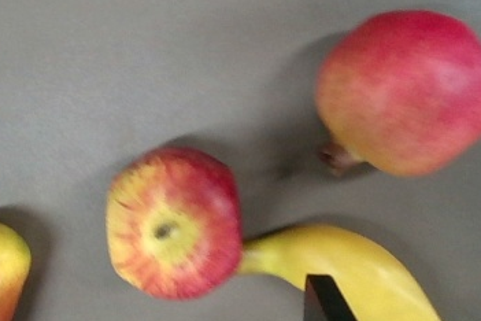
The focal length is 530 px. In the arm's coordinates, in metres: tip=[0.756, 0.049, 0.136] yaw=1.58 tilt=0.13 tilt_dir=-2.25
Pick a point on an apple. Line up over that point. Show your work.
Apple: pixel (171, 202)
Where the gripper would land: (174, 241)
Offset right in the image ~ -0.001 m
Offset up in the image ~ 0.018 m
Image right, in the arm's axes = (cos(yaw), sin(yaw)) = (cos(1.58), sin(1.58)) = (-0.009, 1.000)
Image up, in the arm's axes = (-sin(yaw), cos(yaw)) = (-1.000, -0.009)
Move = offset right * image right + offset up * image up = -0.001 * (-0.009, 1.000) + 0.018 * (-1.000, -0.009) = (-0.018, -0.001) m
New position = tip + move = (0.756, 0.049) + (-0.018, -0.001) = (0.738, 0.048) m
Length of the move = sqrt((-0.018)**2 + (-0.001)**2) = 0.018 m
Lined up before the move (within 0.02 m)? 0.018 < 0.02, so yes
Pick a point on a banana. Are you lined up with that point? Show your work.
Banana: pixel (391, 307)
Where the gripper would land: (174, 241)
Offset right in the image ~ 0.102 m
Offset up in the image ~ -0.039 m
Image right, in the arm's axes = (cos(yaw), sin(yaw)) = (cos(1.58), sin(1.58)) = (-0.009, 1.000)
Image up, in the arm's axes = (-sin(yaw), cos(yaw)) = (-1.000, -0.009)
Move = offset right * image right + offset up * image up = 0.102 * (-0.009, 1.000) + (-0.039) * (-1.000, -0.009) = (0.038, 0.102) m
New position = tip + move = (0.756, 0.049) + (0.038, 0.102) = (0.794, 0.151) m
Length of the move = sqrt(0.038**2 + 0.102**2) = 0.109 m
Lined up (within 0.02 m)? 0.109 >= 0.02, so no
